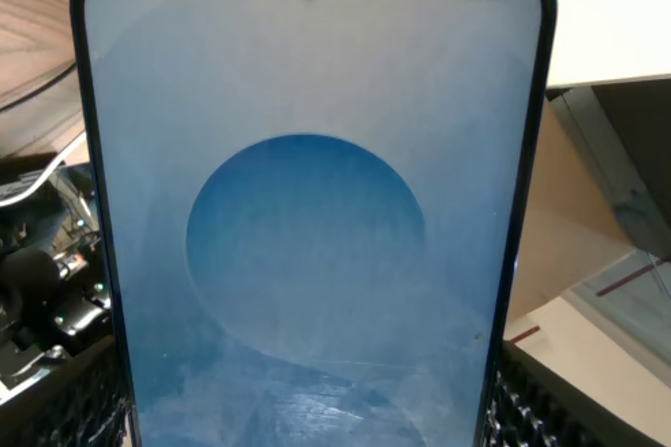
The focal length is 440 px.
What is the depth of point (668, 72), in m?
0.562
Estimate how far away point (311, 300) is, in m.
0.082
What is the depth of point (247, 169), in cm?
7.6
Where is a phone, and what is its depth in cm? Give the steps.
Pixel: (312, 94)
Opposite edges: (100, 205), (524, 205)
Size in pixels = 524 - 100 = 424 px
True size ≈ 7.4 cm
Distance = focal length * true size / size in pixels = 440 * 7.4 / 424 = 7.7 cm
